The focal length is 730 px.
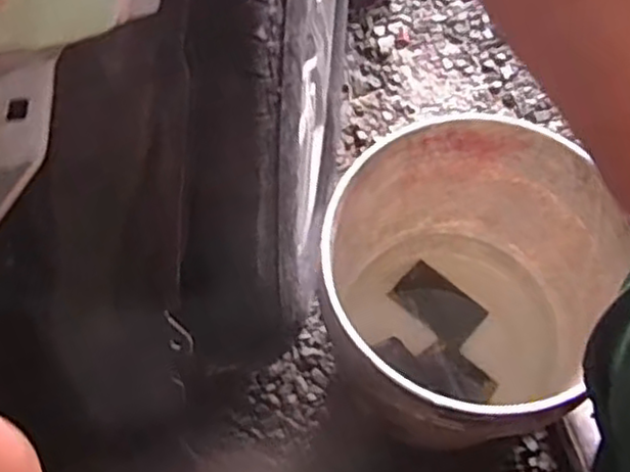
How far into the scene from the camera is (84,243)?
0.377 m

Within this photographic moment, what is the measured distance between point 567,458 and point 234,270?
54.2 cm

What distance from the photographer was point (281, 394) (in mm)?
902

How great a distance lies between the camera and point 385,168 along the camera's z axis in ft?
2.381

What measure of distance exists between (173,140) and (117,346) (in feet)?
0.468

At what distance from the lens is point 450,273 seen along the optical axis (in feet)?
3.052

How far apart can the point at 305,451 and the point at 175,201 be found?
22.60 inches

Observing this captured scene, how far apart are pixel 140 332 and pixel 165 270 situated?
2.05 inches

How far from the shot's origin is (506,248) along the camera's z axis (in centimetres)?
87.6

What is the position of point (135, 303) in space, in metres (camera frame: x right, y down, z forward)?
(-0.101, 0.038, 0.414)

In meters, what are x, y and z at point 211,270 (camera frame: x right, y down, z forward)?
(-0.071, 0.024, 0.504)

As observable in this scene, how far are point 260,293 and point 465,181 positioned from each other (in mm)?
338

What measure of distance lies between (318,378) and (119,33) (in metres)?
0.636

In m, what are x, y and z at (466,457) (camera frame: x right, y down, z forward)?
(0.183, 0.267, 0.870)

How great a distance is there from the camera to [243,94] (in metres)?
0.441

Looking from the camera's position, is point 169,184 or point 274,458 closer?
point 169,184

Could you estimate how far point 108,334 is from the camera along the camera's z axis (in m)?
0.430

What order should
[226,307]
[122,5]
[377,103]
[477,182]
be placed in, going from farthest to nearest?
[377,103]
[477,182]
[226,307]
[122,5]

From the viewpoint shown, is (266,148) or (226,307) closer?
(266,148)

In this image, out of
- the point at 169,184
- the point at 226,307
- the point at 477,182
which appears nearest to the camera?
the point at 169,184

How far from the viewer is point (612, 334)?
509 mm

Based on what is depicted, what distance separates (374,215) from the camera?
2.552 feet
